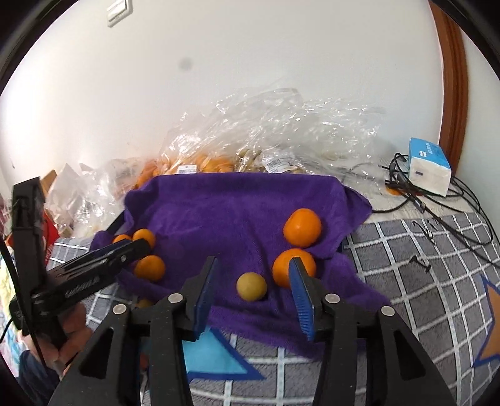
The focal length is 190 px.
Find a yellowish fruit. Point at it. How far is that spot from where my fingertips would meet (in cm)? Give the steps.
Where the fingertips would meet: pixel (256, 266), depth: about 12.9 cm
Yellowish fruit: pixel (250, 285), depth: about 15.9 cm
Ahead = object depth - fingertip depth = 15.9 - 12.9 = 3.0 cm
Right of the fingertips: about -0.4 cm
Down from the fingertips: about 2.6 cm
Straight-line distance = sqrt(ahead^2 + right^2 + down^2) = sqrt(3.0^2 + (-0.4)^2 + 2.6^2) = 4.0 cm
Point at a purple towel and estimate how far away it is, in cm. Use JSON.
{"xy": [231, 217], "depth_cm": 26.7}
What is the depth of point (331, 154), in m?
0.33
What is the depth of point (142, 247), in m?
0.17
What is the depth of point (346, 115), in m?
0.27
